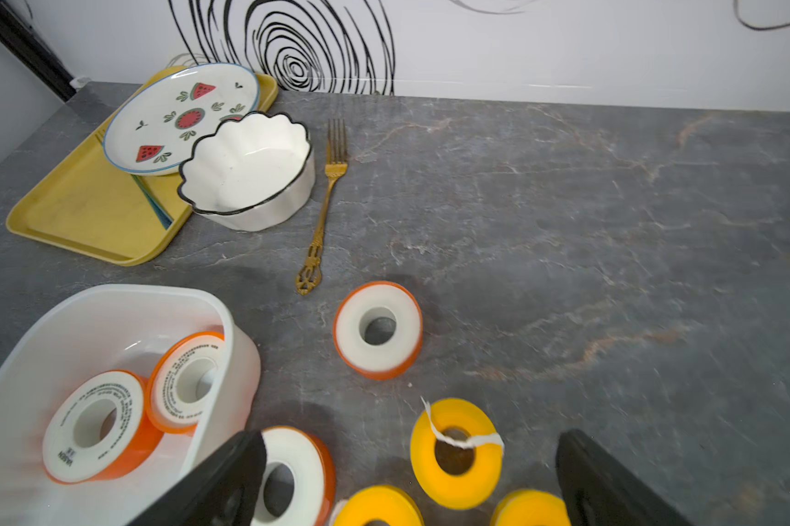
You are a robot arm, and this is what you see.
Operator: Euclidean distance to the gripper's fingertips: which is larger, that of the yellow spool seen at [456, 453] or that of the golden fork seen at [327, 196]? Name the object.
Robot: golden fork
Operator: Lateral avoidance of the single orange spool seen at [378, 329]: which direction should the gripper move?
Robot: right
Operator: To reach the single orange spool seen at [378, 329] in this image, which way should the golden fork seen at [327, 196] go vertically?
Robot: down
